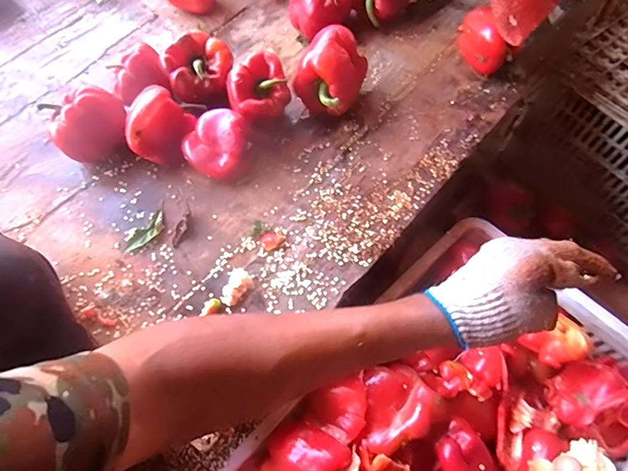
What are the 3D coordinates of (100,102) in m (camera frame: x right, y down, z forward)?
(-0.291, -0.181, 0.564)

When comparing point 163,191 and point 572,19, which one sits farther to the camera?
point 572,19

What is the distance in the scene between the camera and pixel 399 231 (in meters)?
0.54

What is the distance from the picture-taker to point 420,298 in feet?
1.19

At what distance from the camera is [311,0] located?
2.126 feet

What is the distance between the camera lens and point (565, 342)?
0.52 m

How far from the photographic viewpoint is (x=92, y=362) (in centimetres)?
25.3

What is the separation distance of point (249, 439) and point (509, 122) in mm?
791

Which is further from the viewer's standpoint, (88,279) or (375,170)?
(375,170)

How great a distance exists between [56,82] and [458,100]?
2.116 ft

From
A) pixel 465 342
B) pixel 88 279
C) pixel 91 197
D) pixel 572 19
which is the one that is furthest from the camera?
pixel 572 19

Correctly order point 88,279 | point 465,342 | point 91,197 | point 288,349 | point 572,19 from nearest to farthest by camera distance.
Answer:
point 288,349, point 465,342, point 88,279, point 91,197, point 572,19

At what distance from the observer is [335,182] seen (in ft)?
1.87

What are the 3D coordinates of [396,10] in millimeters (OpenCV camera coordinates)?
(141, -382, 704)

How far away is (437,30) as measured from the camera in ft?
2.33

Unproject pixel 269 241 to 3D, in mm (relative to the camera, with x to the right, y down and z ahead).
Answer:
(-57, 8, 528)

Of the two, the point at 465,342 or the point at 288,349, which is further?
the point at 465,342

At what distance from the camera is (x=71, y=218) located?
21.85 inches

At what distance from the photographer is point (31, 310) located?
0.44 meters

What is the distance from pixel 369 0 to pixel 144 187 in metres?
0.47

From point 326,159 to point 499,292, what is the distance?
1.072 feet

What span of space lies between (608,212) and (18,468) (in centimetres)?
97.1

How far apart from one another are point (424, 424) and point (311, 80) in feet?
1.51
